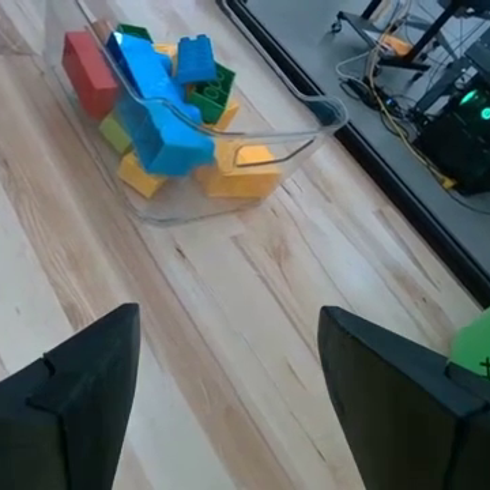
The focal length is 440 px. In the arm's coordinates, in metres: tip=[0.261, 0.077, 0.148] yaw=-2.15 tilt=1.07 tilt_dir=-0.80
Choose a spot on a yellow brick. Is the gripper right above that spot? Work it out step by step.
Yellow brick: pixel (144, 183)
Where the gripper would land: (89, 466)
Gap right in the image ≈ 0.013 m
Gap up in the image ≈ 0.202 m
Image right, in the arm's axes = (cos(yaw), sin(yaw)) = (cos(-2.15), sin(-2.15)) = (-0.547, -0.837)
Image up, in the arm's axes = (-sin(yaw), cos(yaw)) = (0.837, -0.547)
Move = gap right * image right + gap up * image up = 0.013 * (-0.547, -0.837) + 0.202 * (0.837, -0.547) = (0.162, -0.121) m
Target = tip + move = (0.261, 0.077) + (0.162, -0.121) = (0.423, -0.044) m
Distance to move = sqrt(0.162^2 + (-0.121)^2) = 0.202 m
Lined up (within 0.02 m)? 0.202 >= 0.02, so no
